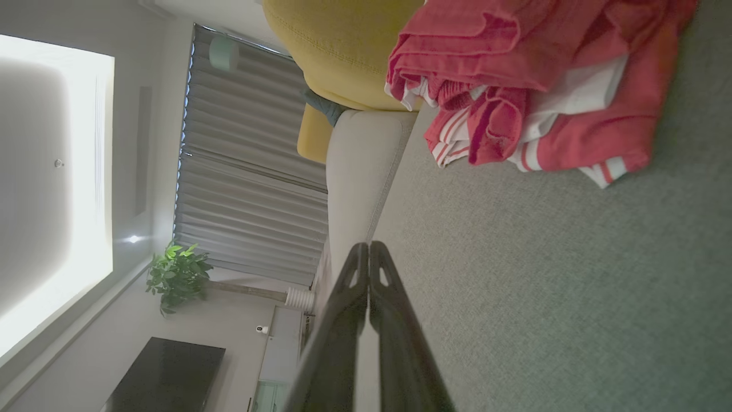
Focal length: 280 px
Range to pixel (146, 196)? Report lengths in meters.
3.454
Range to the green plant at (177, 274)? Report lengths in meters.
3.193
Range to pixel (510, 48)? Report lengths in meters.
0.119
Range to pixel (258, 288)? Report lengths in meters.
3.709
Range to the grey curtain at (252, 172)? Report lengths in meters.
3.724
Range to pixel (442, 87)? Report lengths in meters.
0.182
